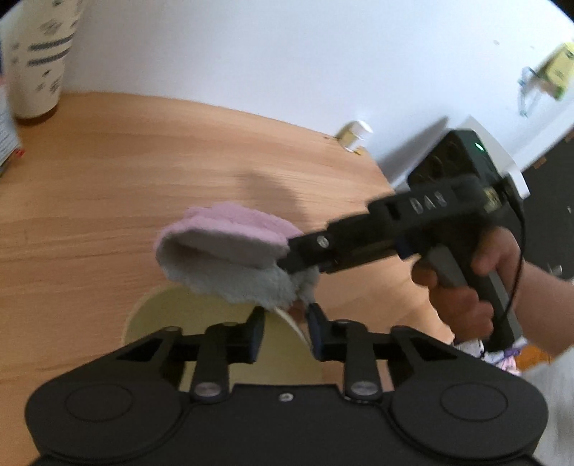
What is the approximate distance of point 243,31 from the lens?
27.8 centimetres

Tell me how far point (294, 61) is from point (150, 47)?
0.736 ft

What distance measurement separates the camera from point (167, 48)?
258 mm

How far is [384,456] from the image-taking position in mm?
35

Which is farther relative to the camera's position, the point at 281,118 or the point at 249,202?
the point at 281,118

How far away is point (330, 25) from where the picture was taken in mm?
301

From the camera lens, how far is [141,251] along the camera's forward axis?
20.3 cm

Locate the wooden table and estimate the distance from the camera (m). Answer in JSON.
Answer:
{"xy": [108, 197], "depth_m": 0.207}

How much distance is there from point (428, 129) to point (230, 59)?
1.955 feet

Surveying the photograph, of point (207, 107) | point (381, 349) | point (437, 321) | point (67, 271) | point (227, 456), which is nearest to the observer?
point (227, 456)

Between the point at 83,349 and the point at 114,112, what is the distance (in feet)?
0.93

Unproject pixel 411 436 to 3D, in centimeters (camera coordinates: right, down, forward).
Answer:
(2.6, 4.0, 3.9)

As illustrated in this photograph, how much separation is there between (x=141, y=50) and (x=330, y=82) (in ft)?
1.07

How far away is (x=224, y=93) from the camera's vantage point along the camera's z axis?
1.215ft

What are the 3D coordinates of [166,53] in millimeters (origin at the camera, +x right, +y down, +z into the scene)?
(-158, -255, 264)

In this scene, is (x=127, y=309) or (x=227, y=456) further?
(x=127, y=309)

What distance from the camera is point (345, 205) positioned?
0.43 meters

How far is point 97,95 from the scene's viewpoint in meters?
0.26

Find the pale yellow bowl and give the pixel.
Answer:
[215, 315]
